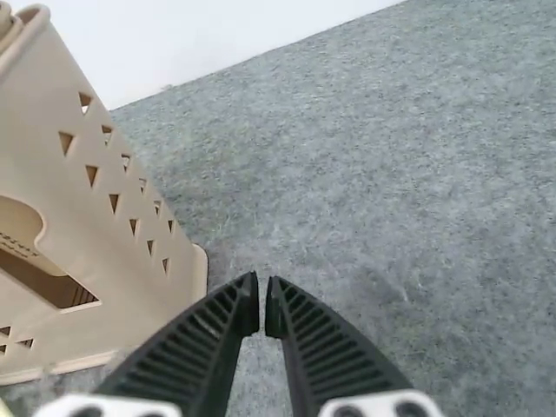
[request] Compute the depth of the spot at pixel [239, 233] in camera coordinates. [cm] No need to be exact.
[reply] The depth is 25 centimetres.
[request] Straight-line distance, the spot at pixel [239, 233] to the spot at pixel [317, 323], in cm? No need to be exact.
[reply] They're about 15 centimetres apart.
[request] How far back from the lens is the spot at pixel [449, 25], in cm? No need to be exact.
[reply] Around 31 centimetres.
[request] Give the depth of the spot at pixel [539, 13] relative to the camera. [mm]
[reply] About 293 millimetres.
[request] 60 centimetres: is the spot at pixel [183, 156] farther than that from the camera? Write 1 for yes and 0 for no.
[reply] 0
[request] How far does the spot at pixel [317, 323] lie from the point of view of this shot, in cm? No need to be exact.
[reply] Around 10 centimetres.
